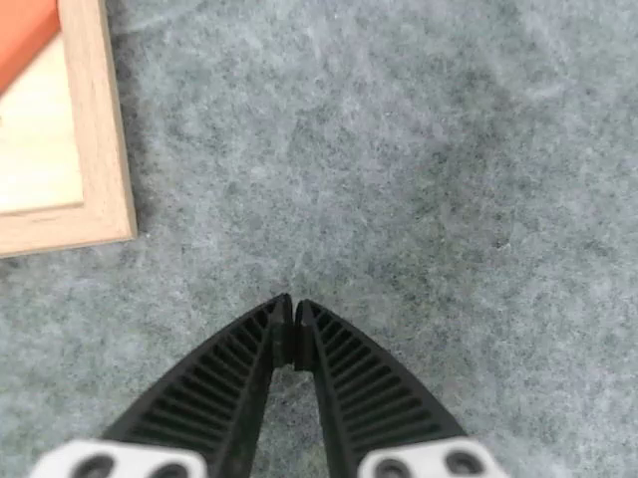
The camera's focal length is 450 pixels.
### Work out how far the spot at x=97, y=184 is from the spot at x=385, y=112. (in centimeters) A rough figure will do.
9 centimeters

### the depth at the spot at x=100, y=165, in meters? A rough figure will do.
0.12 meters

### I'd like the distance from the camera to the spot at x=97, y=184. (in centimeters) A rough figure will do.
12 centimeters

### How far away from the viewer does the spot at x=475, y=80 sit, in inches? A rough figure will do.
6 inches

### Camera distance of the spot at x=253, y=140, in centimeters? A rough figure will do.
14 centimeters

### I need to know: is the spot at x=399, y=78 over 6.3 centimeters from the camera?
Yep

